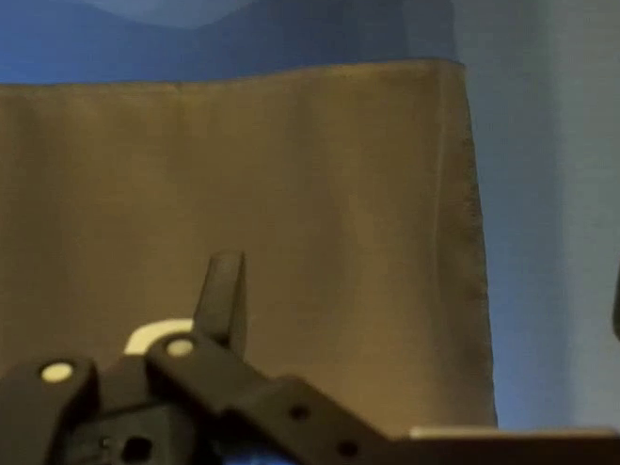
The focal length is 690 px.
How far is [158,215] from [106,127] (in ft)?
0.231

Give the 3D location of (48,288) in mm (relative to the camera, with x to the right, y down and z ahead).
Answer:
(-170, 36, 450)

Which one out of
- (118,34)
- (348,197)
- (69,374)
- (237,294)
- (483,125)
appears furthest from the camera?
(483,125)

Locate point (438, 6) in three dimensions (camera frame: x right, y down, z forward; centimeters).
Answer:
(11.6, -20.4, 61.3)

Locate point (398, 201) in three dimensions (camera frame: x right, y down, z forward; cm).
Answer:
(6.4, -2.2, 50.1)

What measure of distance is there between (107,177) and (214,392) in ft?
1.288

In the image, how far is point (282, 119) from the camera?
0.494 meters

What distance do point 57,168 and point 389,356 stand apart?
0.870ft

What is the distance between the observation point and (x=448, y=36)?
618mm

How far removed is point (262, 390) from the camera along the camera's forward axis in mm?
97

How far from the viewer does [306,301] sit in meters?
0.496

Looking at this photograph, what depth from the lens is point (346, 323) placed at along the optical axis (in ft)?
1.640

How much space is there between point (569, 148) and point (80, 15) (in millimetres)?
452

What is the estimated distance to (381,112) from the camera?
49.4cm

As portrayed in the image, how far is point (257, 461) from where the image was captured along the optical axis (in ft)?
0.309

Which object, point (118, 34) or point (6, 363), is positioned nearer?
point (6, 363)

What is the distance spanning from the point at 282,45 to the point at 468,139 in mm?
178

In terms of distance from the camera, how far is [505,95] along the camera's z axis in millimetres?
634

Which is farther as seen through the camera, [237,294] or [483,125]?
[483,125]

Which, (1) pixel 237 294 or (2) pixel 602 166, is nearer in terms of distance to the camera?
(1) pixel 237 294

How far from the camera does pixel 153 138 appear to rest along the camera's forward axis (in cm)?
48.5

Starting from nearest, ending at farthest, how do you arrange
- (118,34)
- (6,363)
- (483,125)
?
(6,363) → (118,34) → (483,125)
